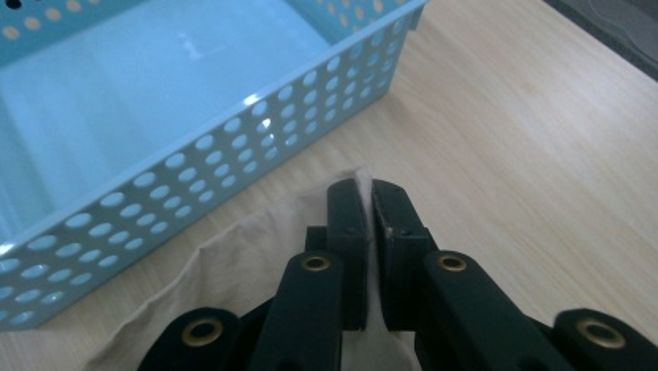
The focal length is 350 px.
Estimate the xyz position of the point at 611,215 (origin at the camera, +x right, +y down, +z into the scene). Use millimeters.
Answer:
(182, 19, 219)

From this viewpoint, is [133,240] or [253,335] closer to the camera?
[253,335]

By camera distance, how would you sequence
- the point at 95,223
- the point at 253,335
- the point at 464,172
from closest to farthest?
the point at 253,335
the point at 95,223
the point at 464,172

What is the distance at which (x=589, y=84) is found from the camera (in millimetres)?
262

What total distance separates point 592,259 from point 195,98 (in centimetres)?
28.2

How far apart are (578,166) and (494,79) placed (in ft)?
0.283

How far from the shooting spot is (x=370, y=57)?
19.6 centimetres

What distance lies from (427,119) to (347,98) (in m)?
0.066

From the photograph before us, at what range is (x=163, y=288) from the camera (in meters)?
0.192

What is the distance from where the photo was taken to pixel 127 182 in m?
0.135

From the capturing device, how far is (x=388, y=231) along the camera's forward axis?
7.7 centimetres

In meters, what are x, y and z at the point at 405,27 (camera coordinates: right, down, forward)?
(0.043, -0.090, 0.194)

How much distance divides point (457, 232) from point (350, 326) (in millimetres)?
154

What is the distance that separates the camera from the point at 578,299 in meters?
0.198

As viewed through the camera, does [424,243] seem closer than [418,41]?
Yes

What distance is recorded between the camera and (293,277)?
66 millimetres

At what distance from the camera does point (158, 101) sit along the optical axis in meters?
0.247

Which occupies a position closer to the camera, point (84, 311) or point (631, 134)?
point (84, 311)

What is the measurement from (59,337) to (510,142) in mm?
301

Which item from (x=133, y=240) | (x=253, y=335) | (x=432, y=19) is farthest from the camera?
(x=432, y=19)

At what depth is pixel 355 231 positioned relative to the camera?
0.077 meters

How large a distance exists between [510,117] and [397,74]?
0.087 metres

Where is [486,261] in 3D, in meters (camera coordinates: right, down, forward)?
(0.095, 0.046, 0.206)
